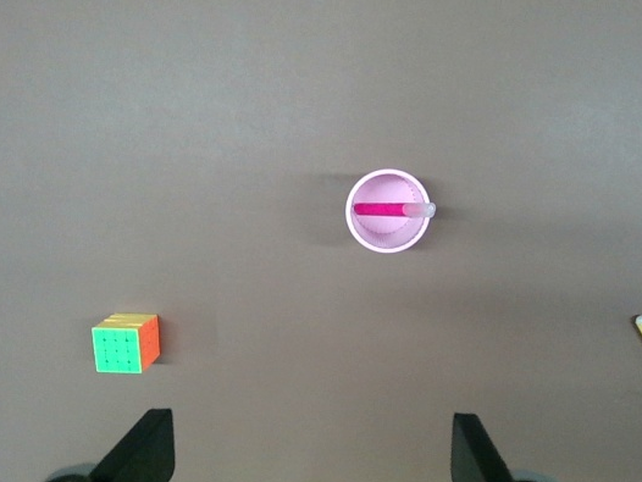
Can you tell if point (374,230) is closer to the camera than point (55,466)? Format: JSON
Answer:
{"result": true}
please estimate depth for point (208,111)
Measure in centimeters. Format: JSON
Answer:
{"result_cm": 60.1}
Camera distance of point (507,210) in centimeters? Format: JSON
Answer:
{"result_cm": 59.2}
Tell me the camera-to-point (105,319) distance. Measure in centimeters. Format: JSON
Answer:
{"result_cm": 65.9}
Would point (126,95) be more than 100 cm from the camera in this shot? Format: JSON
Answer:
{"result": false}
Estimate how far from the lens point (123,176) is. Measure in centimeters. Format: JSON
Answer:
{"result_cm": 62.4}
